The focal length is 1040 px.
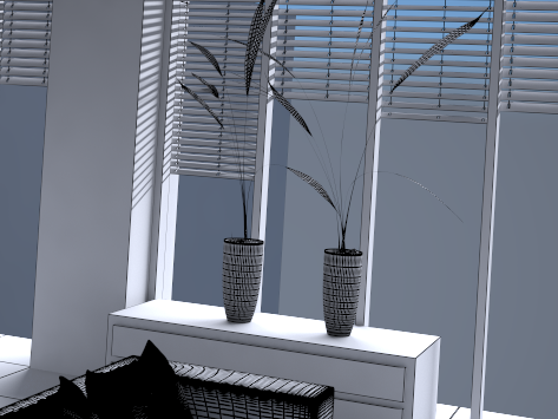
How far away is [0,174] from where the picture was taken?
12.8 m

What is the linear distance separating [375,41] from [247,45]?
28.1 inches

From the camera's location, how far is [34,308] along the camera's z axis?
6165 mm

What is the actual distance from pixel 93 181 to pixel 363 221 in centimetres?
157

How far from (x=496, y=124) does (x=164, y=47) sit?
1.98 meters

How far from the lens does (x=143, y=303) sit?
5982 millimetres

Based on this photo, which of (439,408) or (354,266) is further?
(439,408)

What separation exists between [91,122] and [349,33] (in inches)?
61.7

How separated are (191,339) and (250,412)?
61.5 inches

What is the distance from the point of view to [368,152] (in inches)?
223

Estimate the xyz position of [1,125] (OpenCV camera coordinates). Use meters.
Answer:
(-3.41, -1.03, 12.71)

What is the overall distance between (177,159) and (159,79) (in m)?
0.50

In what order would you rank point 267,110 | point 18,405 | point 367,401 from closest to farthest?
1. point 18,405
2. point 367,401
3. point 267,110

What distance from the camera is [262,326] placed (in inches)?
219

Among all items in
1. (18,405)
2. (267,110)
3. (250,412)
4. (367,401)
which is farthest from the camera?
(267,110)

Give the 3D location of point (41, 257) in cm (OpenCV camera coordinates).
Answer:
(-139, 28, 613)

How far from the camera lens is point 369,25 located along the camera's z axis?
5.74 metres

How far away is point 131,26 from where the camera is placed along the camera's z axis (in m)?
5.83

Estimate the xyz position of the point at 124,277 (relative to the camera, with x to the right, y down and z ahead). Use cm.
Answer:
(-88, 38, 594)

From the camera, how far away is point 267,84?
585cm

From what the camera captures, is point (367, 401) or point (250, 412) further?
point (367, 401)

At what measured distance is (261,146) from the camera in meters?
5.89

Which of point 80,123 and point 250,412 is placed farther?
point 80,123
